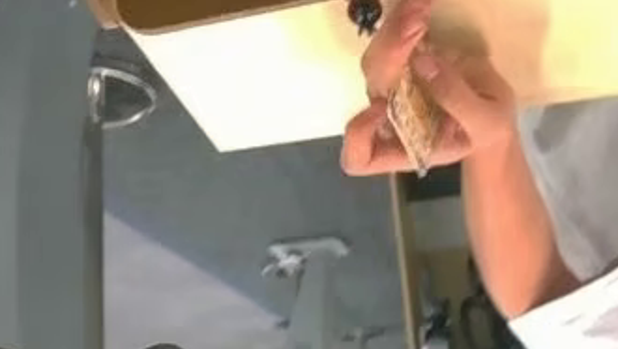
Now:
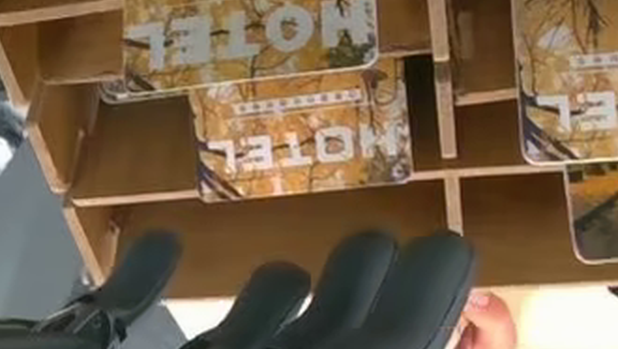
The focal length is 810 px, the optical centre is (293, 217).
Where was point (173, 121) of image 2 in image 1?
out of view
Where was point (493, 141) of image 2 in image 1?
out of view
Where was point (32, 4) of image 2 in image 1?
out of view
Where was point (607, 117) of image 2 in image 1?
out of view
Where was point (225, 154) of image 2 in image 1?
out of view
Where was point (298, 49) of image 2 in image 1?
out of view
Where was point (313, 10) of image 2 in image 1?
out of view
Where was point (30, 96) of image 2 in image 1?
out of view
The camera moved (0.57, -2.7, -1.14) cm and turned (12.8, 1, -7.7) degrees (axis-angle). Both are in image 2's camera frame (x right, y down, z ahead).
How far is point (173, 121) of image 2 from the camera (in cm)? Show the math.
Same point in image 1: out of view, so can't triangulate
Depth: about 20.8 cm
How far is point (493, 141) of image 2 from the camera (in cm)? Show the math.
Same point in image 1: out of view, so can't triangulate
Depth: about 18.3 cm
